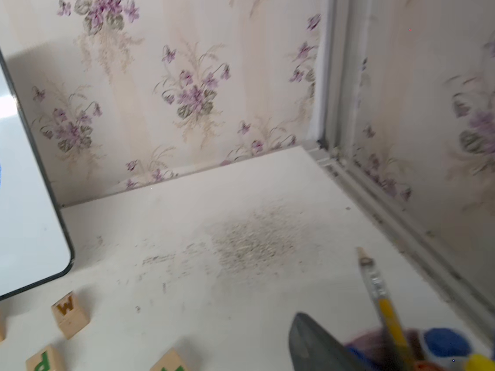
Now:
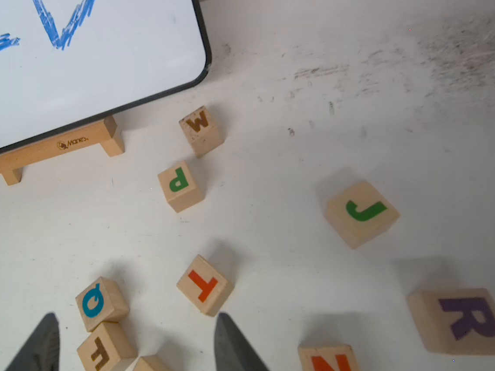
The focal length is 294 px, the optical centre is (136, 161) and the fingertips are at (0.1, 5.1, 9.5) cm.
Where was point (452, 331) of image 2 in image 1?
out of view
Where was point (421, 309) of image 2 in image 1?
out of view
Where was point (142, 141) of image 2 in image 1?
[21, 327]
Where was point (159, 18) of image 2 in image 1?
[34, 228]
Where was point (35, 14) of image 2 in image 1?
out of view
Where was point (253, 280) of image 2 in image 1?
out of view
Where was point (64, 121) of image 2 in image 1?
out of view
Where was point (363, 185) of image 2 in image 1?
[171, 352]
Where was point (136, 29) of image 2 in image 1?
[16, 236]
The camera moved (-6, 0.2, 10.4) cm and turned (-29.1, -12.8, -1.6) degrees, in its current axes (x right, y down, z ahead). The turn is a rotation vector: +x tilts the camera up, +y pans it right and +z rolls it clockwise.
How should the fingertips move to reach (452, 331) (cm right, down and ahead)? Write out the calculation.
Match in image 1: out of view, so can't triangulate
Depth by eye ≈ 15.7 cm
Right of the camera ≈ 16.9 cm
Down from the camera ≈ 8.5 cm
Offset = (right, down, depth) − fingertips = (16.9, 8.5, 15.7) − (0.1, 5.1, 9.5) = (16.8, 3.4, 6.2) cm
Would closing now pinch that exact spot? no
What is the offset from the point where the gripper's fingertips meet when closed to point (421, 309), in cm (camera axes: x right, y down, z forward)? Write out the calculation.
Match in image 1: out of view, so can't triangulate
Depth by eye ≈ 17.0 cm
Right of the camera ≈ 16.5 cm
Down from the camera ≈ 8.0 cm
Offset = (right, down, depth) − fingertips = (16.5, 8.0, 17.0) − (0.1, 5.1, 9.5) = (16.4, 2.9, 7.5) cm
Would closing now pinch that exact spot? no
